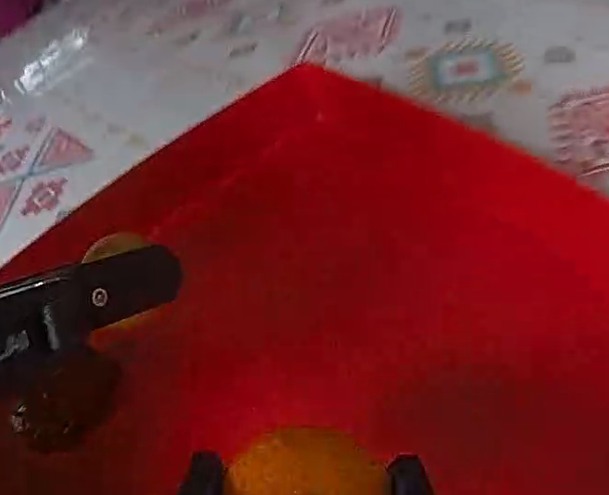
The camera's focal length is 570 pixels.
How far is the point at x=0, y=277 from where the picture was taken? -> 21.2 centimetres.
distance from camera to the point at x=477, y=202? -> 21.3 centimetres.
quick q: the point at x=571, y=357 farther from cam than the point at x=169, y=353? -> No.
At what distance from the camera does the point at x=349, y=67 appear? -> 31.9 centimetres.
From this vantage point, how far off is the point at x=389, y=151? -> 24.5 centimetres.
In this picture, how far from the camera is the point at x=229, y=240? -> 23.4 centimetres.
